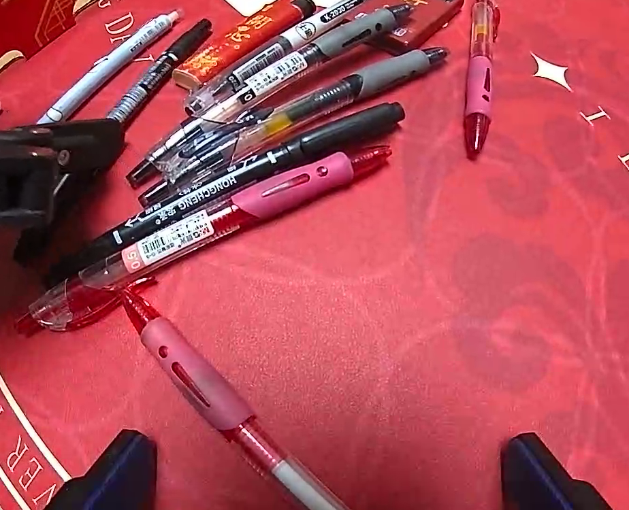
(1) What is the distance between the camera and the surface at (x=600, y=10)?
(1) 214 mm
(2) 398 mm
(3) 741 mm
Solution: (1) 214 mm
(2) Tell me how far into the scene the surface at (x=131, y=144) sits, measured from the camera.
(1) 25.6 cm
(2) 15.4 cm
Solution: (2) 15.4 cm
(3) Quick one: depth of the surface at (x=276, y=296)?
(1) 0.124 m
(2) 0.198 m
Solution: (1) 0.124 m
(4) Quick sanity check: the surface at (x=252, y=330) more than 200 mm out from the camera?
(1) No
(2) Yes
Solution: (1) No
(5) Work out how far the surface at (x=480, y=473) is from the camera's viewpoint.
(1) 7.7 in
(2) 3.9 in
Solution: (2) 3.9 in
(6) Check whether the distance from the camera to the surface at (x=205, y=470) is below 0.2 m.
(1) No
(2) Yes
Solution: (2) Yes
